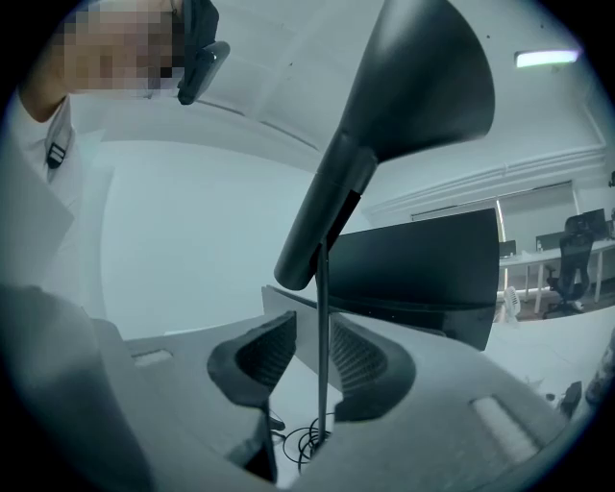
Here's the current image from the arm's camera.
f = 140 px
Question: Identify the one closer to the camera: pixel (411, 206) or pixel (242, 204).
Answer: pixel (242, 204)

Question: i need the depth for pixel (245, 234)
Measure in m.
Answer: 1.58 m

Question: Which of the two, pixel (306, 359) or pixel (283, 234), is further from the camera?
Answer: pixel (283, 234)

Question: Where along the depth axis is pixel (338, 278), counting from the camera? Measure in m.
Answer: 0.55 m

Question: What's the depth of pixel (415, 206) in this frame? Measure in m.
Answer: 2.67 m

